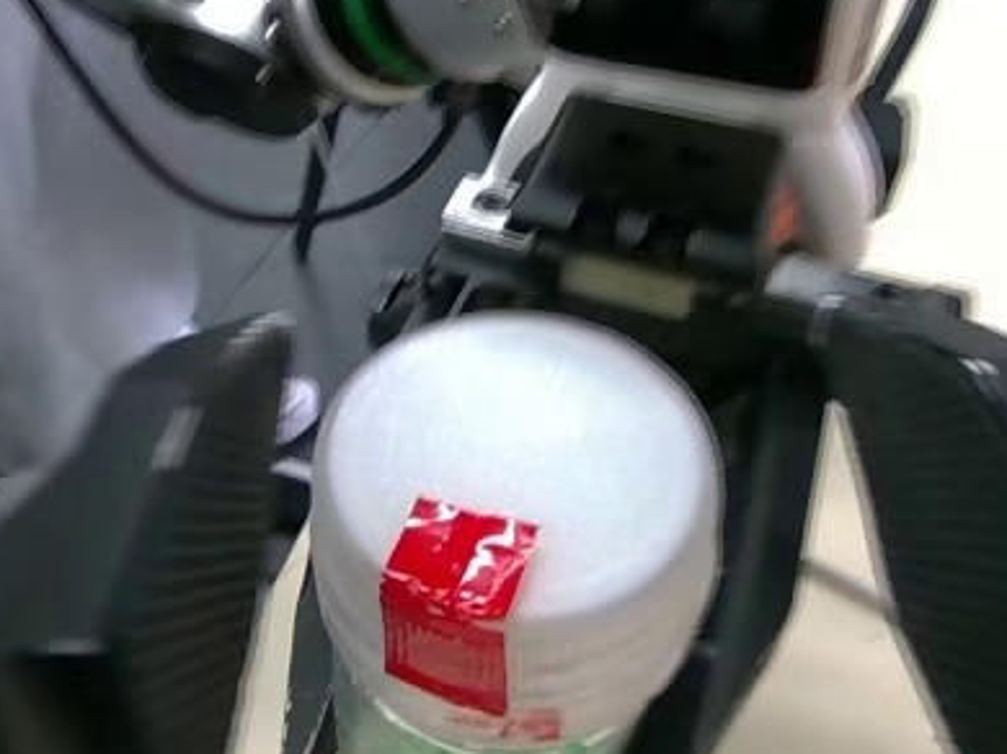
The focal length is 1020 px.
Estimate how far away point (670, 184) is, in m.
0.146
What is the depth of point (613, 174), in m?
0.150
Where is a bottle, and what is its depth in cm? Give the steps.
Pixel: (517, 471)
Edges: (319, 593), (697, 626)
Apparent size = sqrt((697 - 319)**2 + (626 - 593)**2) = 379 px
True size ~ 3.5 cm
Distance = focal length * true size / apparent size = 1020 * 3.5 / 379 = 9.4 cm
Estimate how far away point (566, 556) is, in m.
0.085
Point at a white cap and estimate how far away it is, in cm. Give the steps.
Pixel: (540, 419)
Edges: (516, 313), (516, 744)
Apparent size = 744 - 313 = 431 px
True size ~ 4.4 cm
Distance = focal length * true size / apparent size = 1020 * 4.4 / 431 = 10.4 cm
